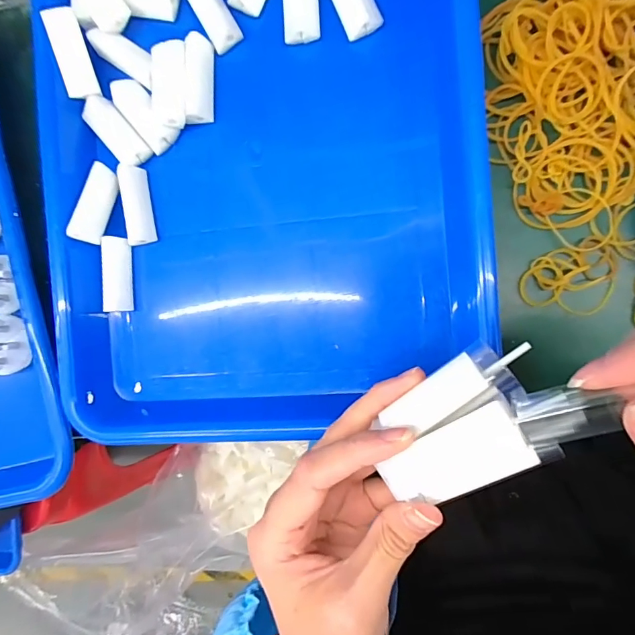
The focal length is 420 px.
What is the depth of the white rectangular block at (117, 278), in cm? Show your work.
Edge pixels: (116, 236), (118, 312)
Physical span ≈ 4.7 cm
Apparent span = √((118 - 116)² + (312 - 236)²) = 76 px
Distance from the camera = focal length · physical span / apparent span = 420 · 4.7 / 76 = 26.0 cm
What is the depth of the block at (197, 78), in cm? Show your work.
Edge pixels: (199, 32), (199, 124)
Physical span ≈ 5.4 cm
Apparent span = 124 - 32 = 92 px
Distance from the camera = focal length · physical span / apparent span = 420 · 5.4 / 92 = 24.7 cm
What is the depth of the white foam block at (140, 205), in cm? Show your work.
Edge pixels: (130, 165), (143, 244)
Physical span ≈ 5.0 cm
Apparent span = √((143 - 130)² + (244 - 165)²) = 80 px
Distance from the camera = focal length · physical span / apparent span = 420 · 5.0 / 80 = 26.2 cm
